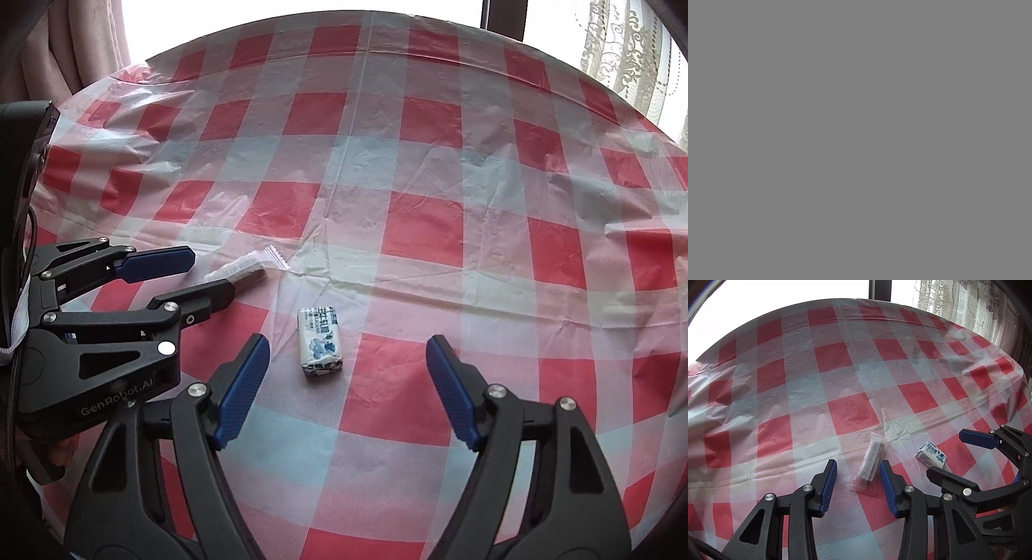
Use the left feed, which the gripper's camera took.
Tell me which of the point at (194, 222) and the point at (312, 369) is more distant from the lens. Answer in JSON.
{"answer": "point at (194, 222)"}
Along the viewing direction, how far away is the point at (287, 148) (millimetres)? Answer in JSON.
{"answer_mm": 225}
Estimate the camera's range to the point at (241, 366). Report lengths in millimetres. Answer in JSON.
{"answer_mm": 86}
Which is closer: the point at (239, 450), the point at (273, 336)? Answer in JSON.
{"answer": "point at (239, 450)"}
Work out how far the point at (259, 101) is from the camera's viewpoint. Report lengths in millimetres. Answer in JSON.
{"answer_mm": 241}
How far is it from the point at (287, 148) over to the point at (259, 101) (millimetres)? Answer in JSON.
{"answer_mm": 86}
So how far is the point at (312, 369) from the point at (239, 450) (millimetres)? Answer in JSON.
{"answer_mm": 60}
